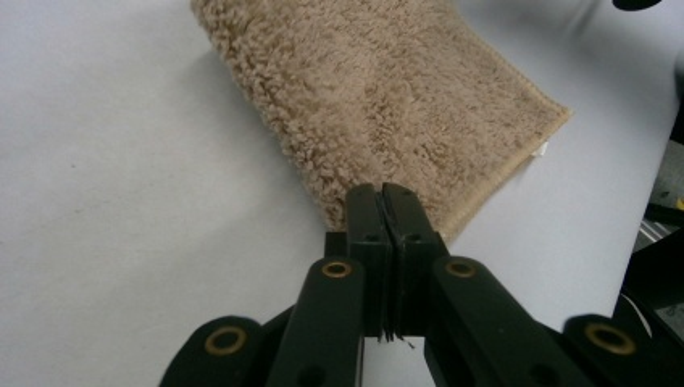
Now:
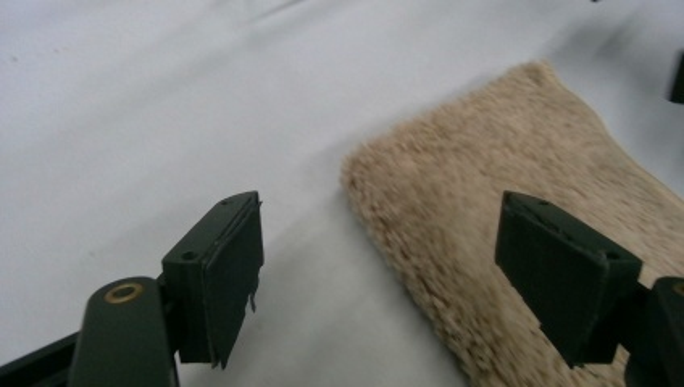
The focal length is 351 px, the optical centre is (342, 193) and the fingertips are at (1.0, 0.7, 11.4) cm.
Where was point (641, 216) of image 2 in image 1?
[475, 77]
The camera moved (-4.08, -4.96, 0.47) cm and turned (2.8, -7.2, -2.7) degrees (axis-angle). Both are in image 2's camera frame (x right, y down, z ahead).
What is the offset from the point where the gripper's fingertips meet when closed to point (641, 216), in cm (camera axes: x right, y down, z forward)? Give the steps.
In image 1: (475, 77)
Lens distortion: small
Without the rotation = (475, 77) rotated by (-2.8, 7.2, 2.7) degrees = (531, 97)
Parallax in y = 97 − 216 = -119 px
Pixels from centre = 97 − 193 = -96 px
Depth = (focal length × move down − pixels from centre × move ahead) ÷ parallax = (351 × (-4.96) − (-96) × 0.47) ÷ (-119) = (-1740.96 − (-45.12)) ÷ (-119) = -1695.84 ÷ (-119) = 14.3 cm
Right of the camera = (x − centre x) × depth ÷ focal length = (641 − 342) × 14.3 ÷ 351 = 12.2 cm
Down from the camera = (y − centre y) × depth ÷ focal length = (216 − 193) × 14.3 ÷ 351 = 0.9 cm
From the fingertips = (right, down, depth) − fingertips = (12.2, 0.9, 14.3) − (1.0, 0.7, 11.4) = (11.2, 0.2, 2.9) cm
Between the fingers? no
